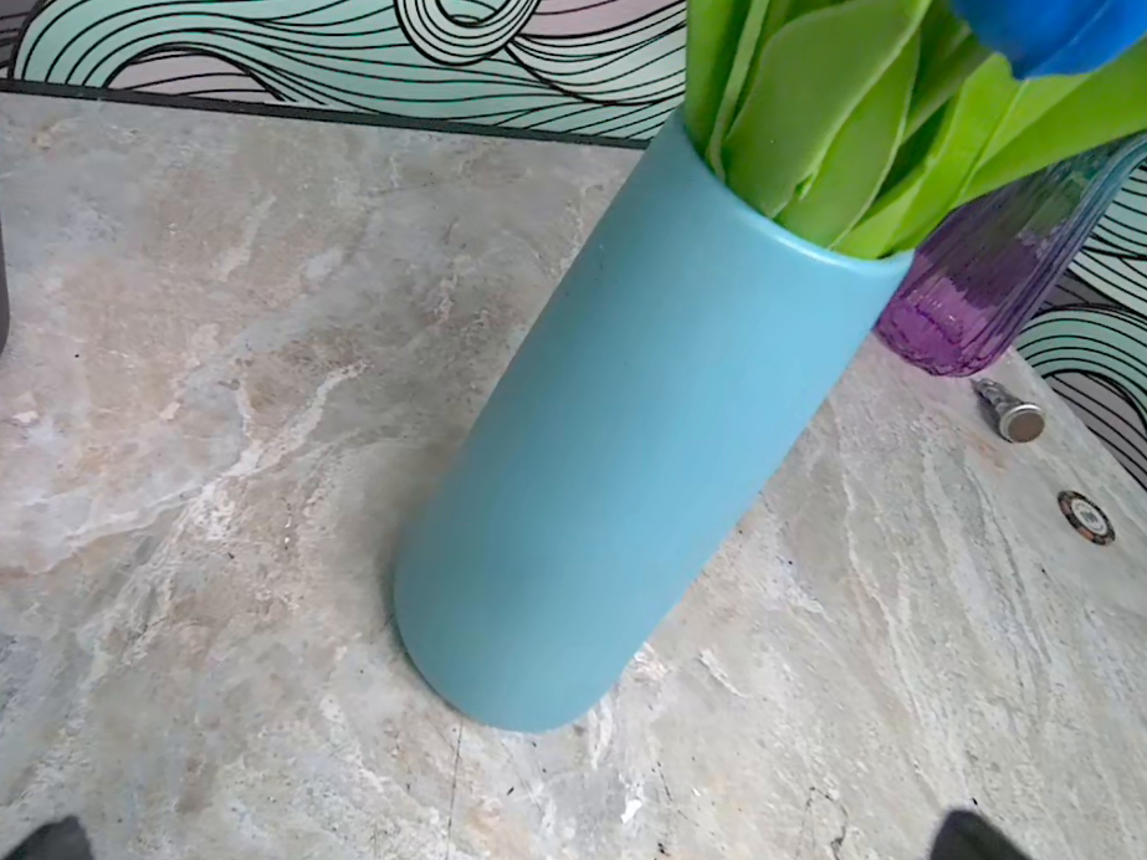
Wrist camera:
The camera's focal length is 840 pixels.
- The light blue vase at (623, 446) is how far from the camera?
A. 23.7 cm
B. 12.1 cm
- A. 23.7 cm
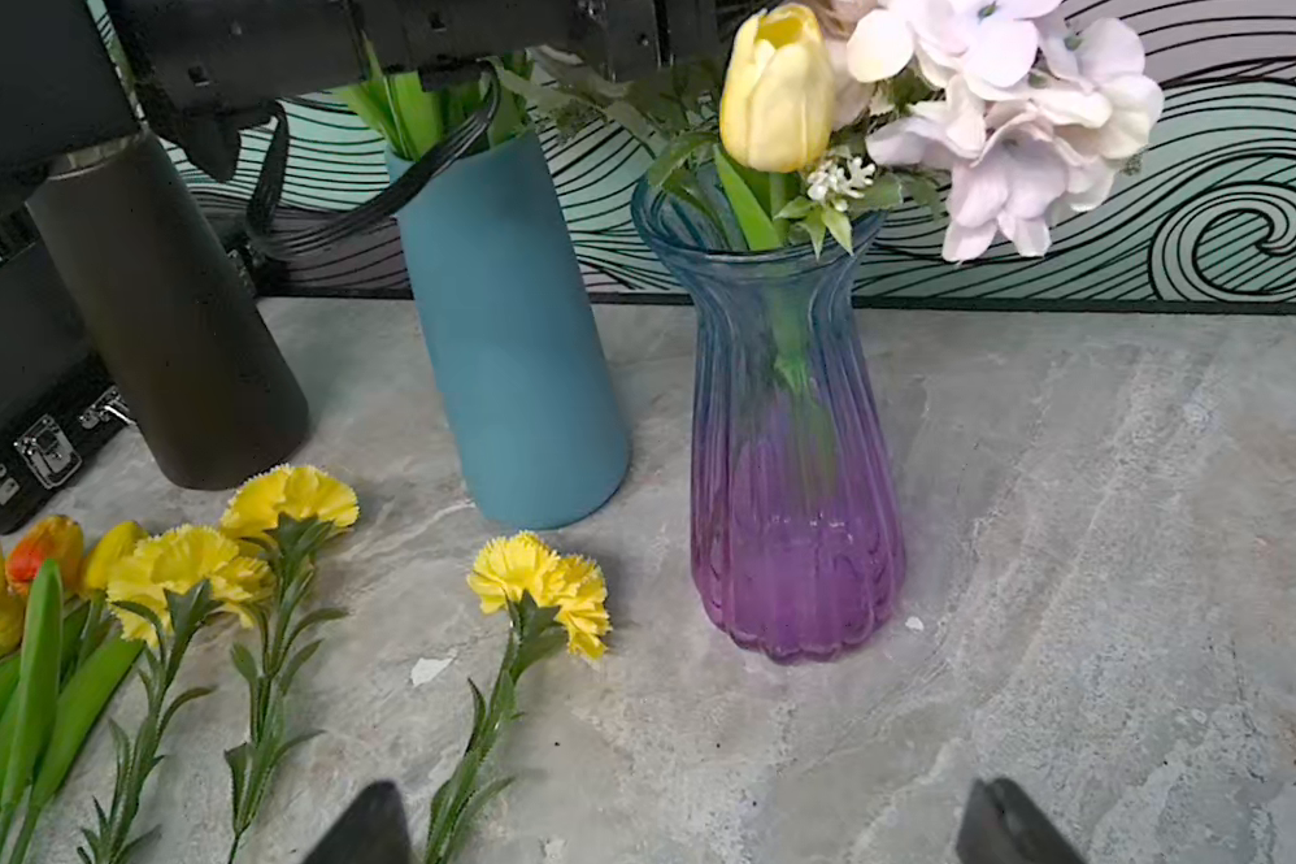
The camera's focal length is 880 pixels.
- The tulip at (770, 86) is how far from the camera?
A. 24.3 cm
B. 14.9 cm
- A. 24.3 cm
